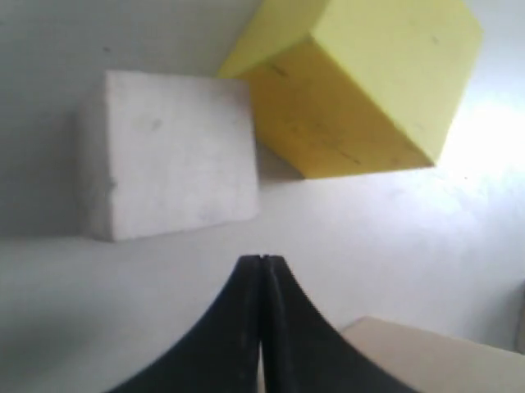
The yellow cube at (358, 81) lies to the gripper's right.
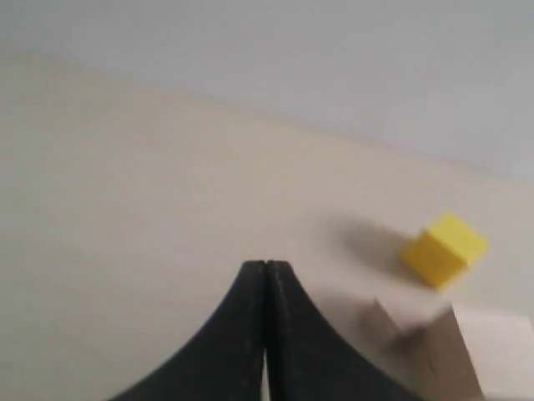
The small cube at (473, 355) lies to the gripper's right.
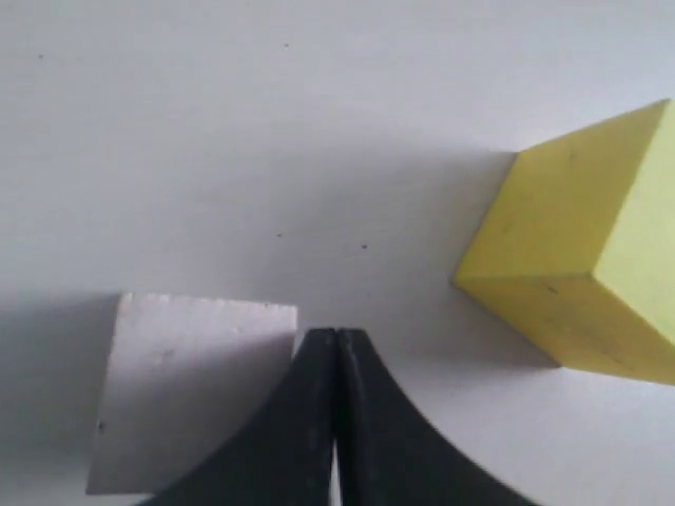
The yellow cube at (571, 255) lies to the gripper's right.
